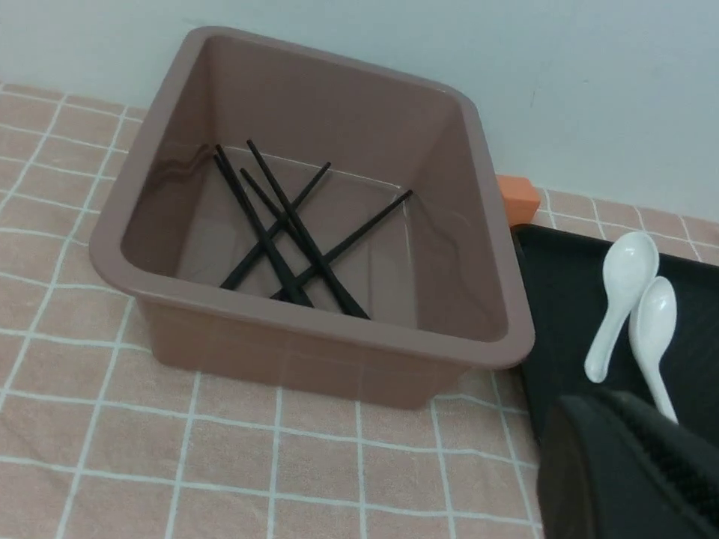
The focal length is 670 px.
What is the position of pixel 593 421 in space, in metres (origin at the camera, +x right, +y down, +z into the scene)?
(0.036, 0.023, 0.106)

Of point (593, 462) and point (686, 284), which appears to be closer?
point (593, 462)

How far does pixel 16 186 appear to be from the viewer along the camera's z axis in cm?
46.1

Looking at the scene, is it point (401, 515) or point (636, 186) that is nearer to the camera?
point (401, 515)

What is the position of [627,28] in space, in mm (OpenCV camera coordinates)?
(209, -189, 546)

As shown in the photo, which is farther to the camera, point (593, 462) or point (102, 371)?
point (102, 371)

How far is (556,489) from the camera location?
0.109 m

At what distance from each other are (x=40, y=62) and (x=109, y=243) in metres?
0.307

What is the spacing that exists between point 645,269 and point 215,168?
1.144ft

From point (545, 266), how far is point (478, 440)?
0.207m

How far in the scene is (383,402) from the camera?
1.293 feet

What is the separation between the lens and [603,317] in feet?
1.722

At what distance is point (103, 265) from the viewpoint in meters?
0.309

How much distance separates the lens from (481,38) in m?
0.548

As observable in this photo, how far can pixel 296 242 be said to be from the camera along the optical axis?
49.7cm

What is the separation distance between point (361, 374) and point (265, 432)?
61mm

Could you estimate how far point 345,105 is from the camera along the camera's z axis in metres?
0.545

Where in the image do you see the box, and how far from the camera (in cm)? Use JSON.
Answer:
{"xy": [310, 352], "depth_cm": 34.8}
